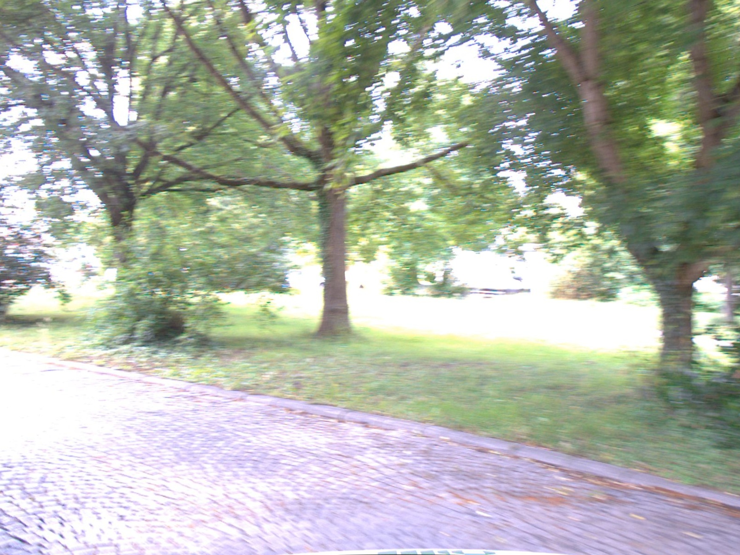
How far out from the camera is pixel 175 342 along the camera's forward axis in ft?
40.8

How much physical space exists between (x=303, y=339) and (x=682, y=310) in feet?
27.8

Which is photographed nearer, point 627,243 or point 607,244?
point 607,244

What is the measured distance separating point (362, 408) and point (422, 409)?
2.11 feet

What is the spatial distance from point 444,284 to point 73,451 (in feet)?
130

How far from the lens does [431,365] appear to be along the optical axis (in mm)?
11387

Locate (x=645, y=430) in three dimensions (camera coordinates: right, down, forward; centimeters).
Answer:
(241, 127, 646)

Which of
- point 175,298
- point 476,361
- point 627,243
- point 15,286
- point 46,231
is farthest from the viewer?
point 15,286

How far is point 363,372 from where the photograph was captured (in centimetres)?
961

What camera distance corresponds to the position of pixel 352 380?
9.56m

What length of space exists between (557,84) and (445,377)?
3837mm

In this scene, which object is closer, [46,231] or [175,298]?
[175,298]

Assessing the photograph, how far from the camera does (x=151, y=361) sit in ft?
37.9

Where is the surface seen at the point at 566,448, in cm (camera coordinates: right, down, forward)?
(160, 133, 603)

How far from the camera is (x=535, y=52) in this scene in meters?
4.74

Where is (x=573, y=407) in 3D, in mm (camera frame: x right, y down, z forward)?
(2079, 1266, 7552)

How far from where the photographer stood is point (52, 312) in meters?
20.5

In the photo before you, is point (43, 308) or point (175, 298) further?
point (43, 308)

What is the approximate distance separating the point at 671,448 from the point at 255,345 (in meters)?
8.23

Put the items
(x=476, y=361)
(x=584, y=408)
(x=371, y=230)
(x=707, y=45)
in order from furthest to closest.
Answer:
(x=371, y=230) > (x=476, y=361) > (x=584, y=408) > (x=707, y=45)

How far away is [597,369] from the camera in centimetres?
1095

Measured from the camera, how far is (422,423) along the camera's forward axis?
280 inches

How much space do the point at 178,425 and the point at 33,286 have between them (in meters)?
10.6
